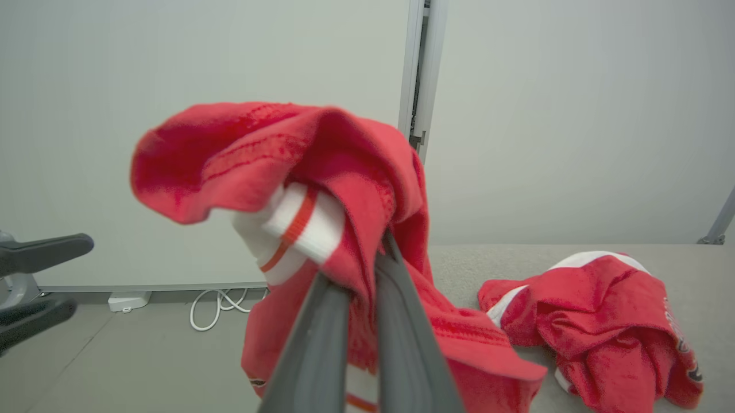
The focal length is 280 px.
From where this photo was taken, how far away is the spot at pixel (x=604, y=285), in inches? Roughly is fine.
10 inches

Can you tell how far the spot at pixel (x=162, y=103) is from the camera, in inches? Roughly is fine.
23 inches

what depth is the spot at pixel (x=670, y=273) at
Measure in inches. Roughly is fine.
15 inches

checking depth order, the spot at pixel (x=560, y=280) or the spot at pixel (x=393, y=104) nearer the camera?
the spot at pixel (x=560, y=280)

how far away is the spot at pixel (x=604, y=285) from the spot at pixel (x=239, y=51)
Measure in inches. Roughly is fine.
27 inches

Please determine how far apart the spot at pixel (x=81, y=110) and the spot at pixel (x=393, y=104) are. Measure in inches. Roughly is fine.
26 inches

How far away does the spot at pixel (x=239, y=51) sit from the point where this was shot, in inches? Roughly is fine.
22 inches

